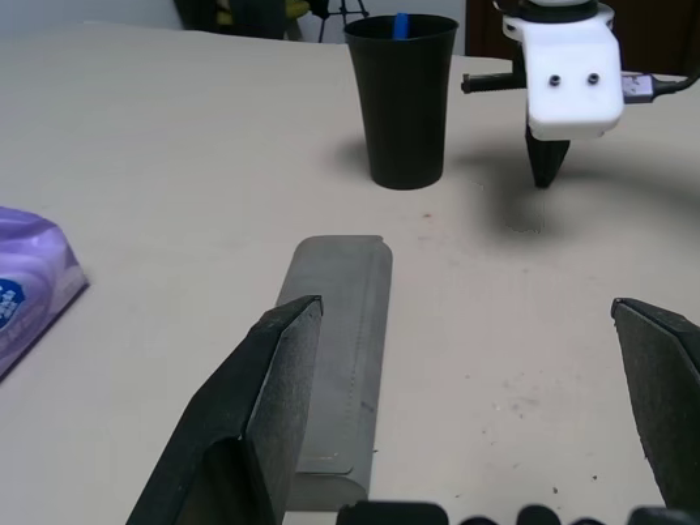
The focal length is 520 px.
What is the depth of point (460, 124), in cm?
51.8
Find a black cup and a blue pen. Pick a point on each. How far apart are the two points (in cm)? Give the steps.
Black cup: pixel (401, 73), depth: about 34.6 cm
Blue pen: pixel (401, 21), depth: about 39.3 cm
Gap across the image: about 5.7 cm
Depth gap = 39.3 - 34.6 = 4.7 cm
Straight-line distance = sqrt(gap across the image^2 + depth gap^2) = sqrt(5.7^2 + 4.7^2) = 7.4 cm
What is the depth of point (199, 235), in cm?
36.3
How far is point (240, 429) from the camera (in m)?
0.075
